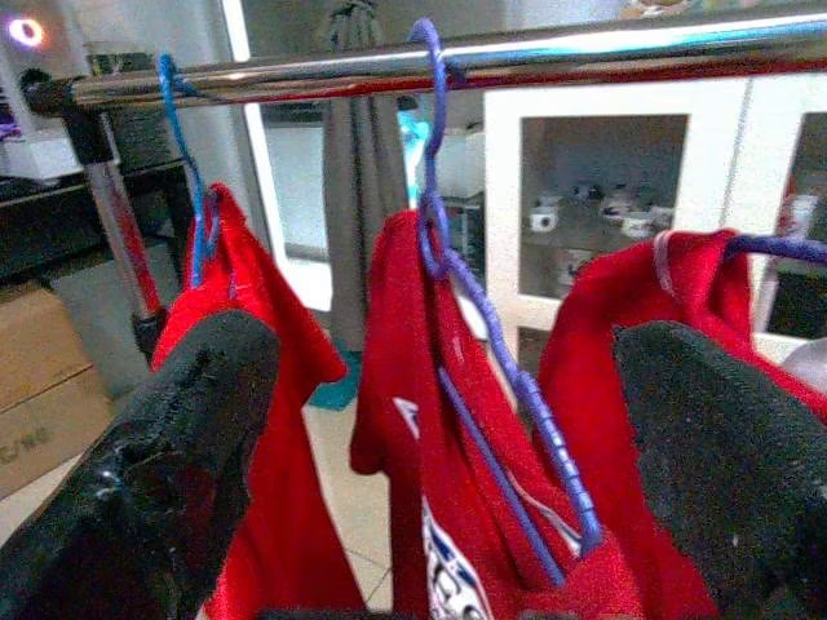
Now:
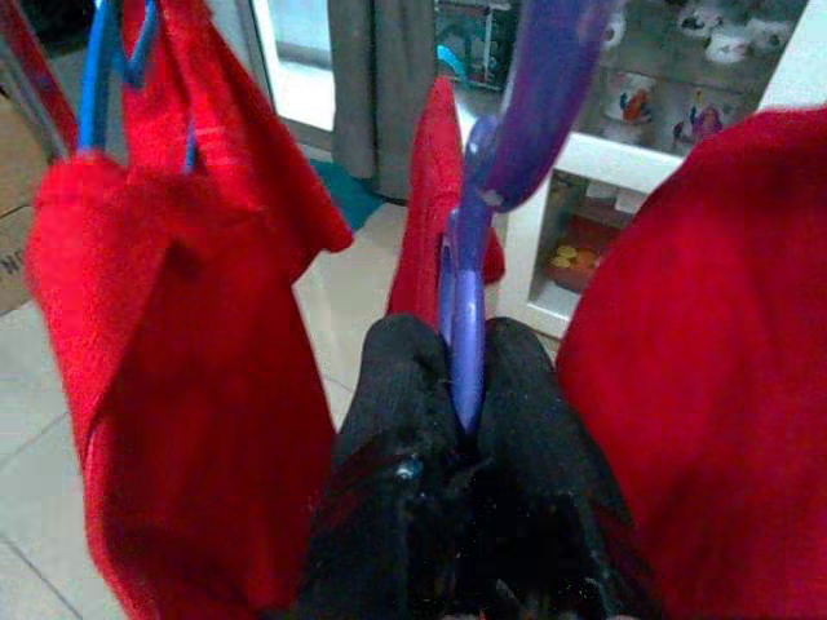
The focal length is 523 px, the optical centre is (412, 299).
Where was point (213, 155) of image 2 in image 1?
[246, 300]
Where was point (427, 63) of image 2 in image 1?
hidden
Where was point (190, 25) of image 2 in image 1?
[243, 224]
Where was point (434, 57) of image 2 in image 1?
hidden
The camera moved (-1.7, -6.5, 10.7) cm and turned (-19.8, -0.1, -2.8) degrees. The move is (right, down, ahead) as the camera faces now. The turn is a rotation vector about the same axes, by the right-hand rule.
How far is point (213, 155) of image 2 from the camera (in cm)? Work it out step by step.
Match in image 1: (246, 300)
Lens distortion: small
Corrected for the turn = (246, 300) rotated by (19.8, 0.1, 2.8) degrees = (241, 103)
Parallax in y = 103 - 155 = -52 px
Pixels from centre = 103 - 299 = -196 px
Depth = (focal length * move down - pixels from centre * move ahead) / parallax = (523 * (-6.5) - (-196) * 10.7) / (-52) = (-3399.5 - (-2097.2)) / (-52) = -1302.3 / (-52) = 25.0 cm
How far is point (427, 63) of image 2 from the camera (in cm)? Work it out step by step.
Match in image 1: hidden, so can't triangulate
Estimated depth ≈ 112.1 cm
